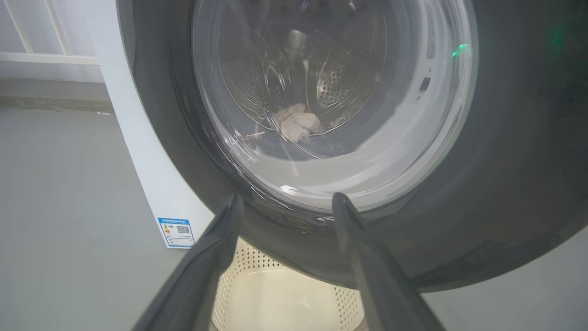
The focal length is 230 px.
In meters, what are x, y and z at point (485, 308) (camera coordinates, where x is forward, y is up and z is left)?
(0.502, -0.350, -0.448)

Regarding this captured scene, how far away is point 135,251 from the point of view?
542mm

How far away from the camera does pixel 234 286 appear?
0.503m

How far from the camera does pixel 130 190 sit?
0.673m

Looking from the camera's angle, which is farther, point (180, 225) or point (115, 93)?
point (180, 225)

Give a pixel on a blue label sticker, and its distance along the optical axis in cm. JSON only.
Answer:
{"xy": [177, 232], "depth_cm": 50.5}

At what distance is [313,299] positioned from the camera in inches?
19.99

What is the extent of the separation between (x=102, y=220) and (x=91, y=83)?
0.740m

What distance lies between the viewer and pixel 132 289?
47.2 centimetres

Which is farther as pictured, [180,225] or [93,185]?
[93,185]

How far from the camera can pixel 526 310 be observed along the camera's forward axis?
0.501 m

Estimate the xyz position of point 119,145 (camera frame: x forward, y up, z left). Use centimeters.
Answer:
(80.9, 5.0, 64.5)

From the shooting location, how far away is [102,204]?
24.95 inches

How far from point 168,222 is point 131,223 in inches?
8.37

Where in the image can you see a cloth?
[298, 126]

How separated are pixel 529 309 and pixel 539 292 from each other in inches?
3.11

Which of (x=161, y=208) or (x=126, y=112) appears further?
(x=161, y=208)

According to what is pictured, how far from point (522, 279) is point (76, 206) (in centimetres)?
124.6

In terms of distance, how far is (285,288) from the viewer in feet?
1.716
